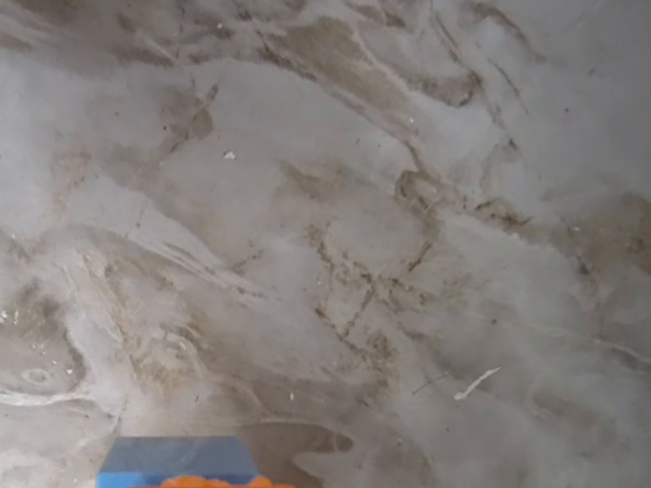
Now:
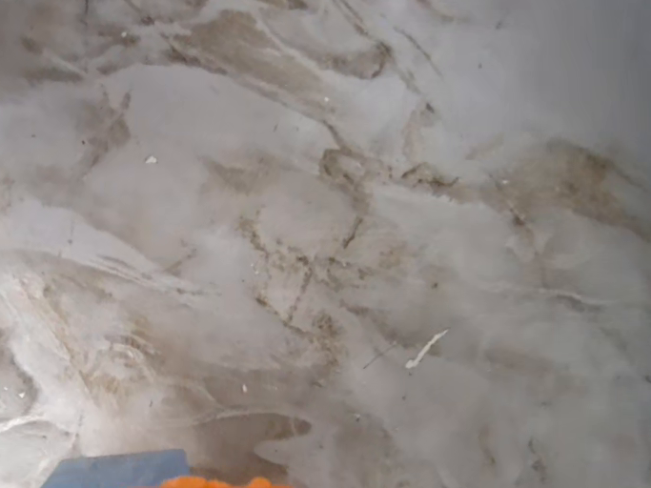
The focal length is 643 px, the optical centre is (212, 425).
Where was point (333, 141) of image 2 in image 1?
[412, 163]
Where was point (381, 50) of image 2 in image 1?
[472, 79]
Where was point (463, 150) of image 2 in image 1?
[540, 190]
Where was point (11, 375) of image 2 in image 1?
[62, 349]
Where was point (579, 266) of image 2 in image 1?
[638, 323]
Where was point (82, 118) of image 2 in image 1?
[167, 103]
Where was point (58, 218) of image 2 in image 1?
[130, 200]
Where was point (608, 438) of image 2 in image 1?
out of view
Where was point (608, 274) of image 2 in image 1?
out of view
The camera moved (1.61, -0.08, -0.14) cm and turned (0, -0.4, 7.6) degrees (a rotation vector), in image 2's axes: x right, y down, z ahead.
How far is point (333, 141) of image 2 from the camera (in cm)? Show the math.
Same point in image 1: (412, 163)
Lens distortion: small, but non-square pixels can throw off triangulation
Estimated depth: about 21.3 cm
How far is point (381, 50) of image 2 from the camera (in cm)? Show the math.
Same point in image 1: (472, 79)
Lens distortion: small, but non-square pixels can throw off triangulation
Estimated depth: about 21.1 cm
